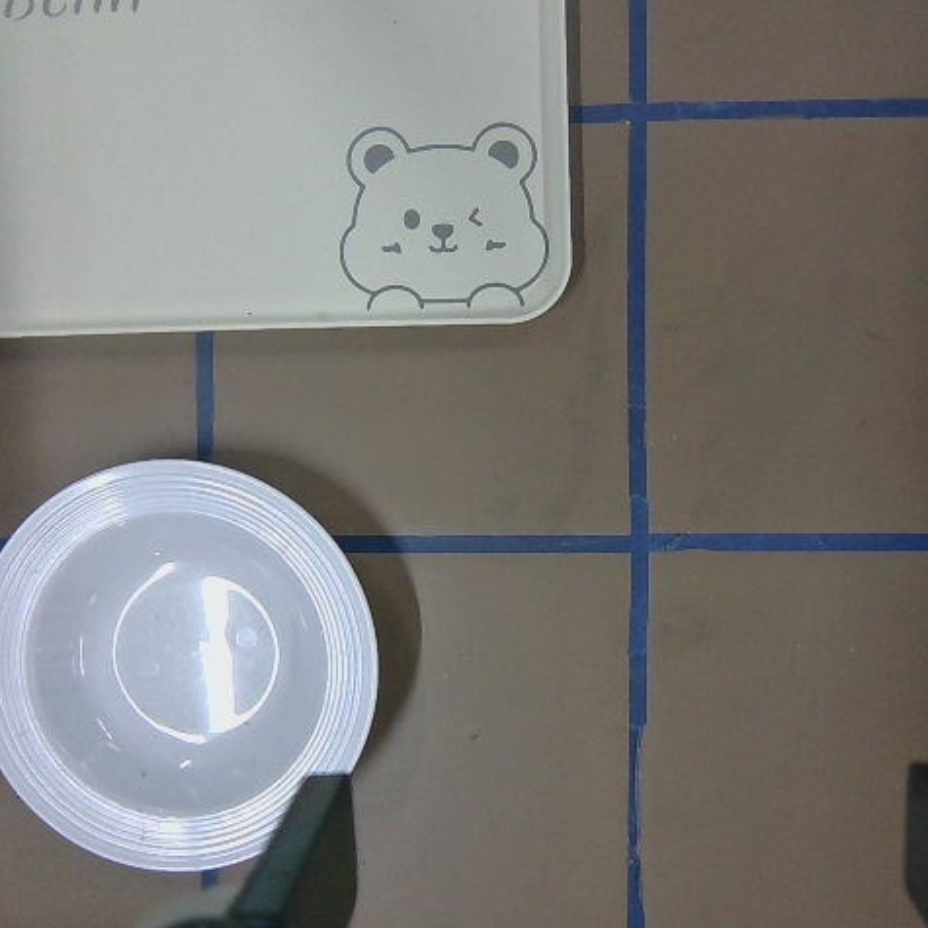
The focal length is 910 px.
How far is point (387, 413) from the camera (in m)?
0.510
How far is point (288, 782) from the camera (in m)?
0.489
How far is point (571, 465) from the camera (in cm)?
50.8
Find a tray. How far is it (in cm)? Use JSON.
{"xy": [155, 159], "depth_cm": 50.9}
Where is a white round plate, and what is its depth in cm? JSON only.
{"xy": [176, 665], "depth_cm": 51.2}
